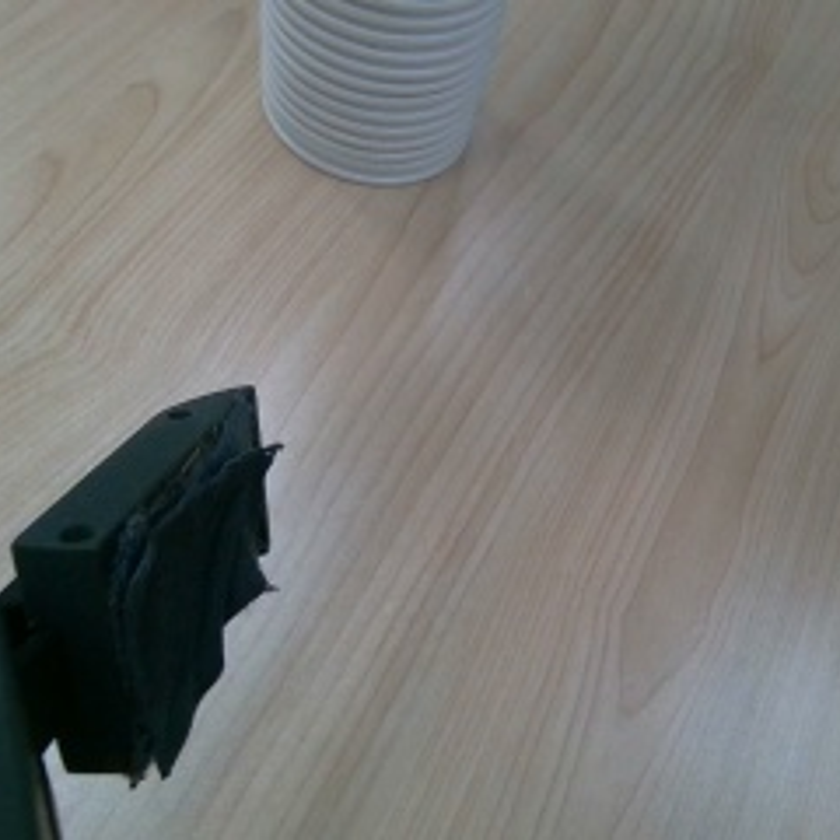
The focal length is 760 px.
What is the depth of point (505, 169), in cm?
26.8
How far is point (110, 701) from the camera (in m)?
0.068
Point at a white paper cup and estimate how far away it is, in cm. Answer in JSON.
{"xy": [376, 64], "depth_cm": 21.0}
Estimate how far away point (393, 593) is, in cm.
19.3
